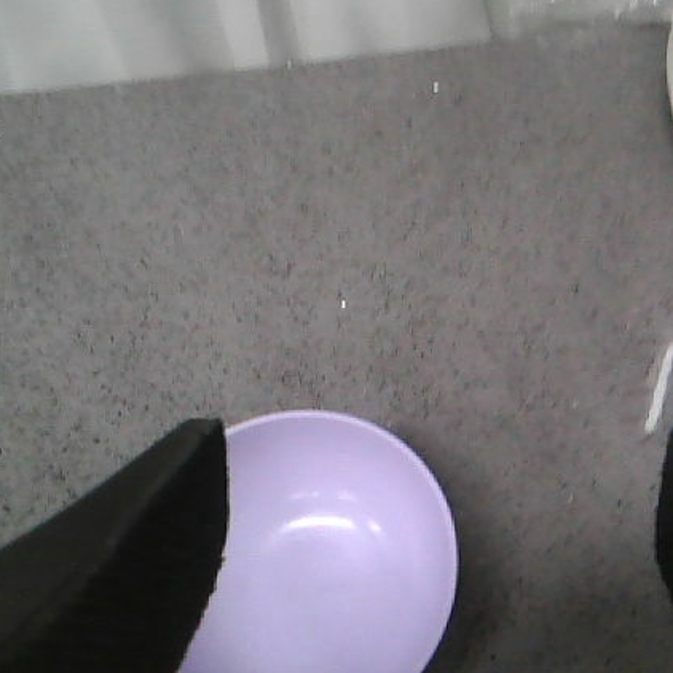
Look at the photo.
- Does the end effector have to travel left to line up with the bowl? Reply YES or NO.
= YES
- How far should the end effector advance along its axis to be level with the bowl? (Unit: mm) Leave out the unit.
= 172
